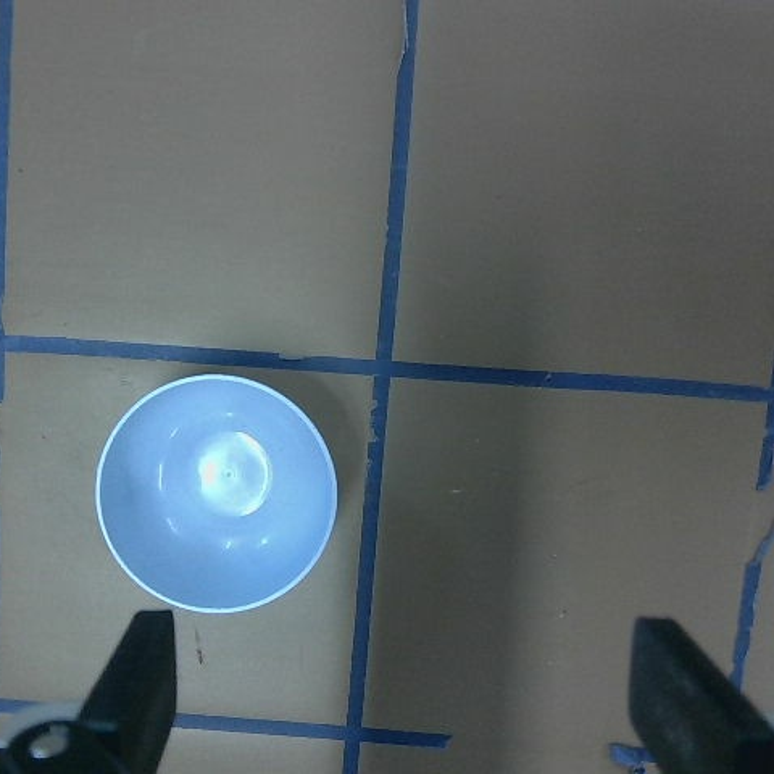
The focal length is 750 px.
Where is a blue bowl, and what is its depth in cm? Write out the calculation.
Position in the image: (216, 476)
Edge pixels: (95, 493), (336, 493)
Size in the image = 336 - 95 = 241 px
True size: about 13.6 cm
Depth = focal length * true size / size in the image = 750 * 13.6 / 241 = 42.3 cm
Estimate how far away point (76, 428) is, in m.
0.476
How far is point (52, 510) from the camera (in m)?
0.483
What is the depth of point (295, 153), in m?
0.452
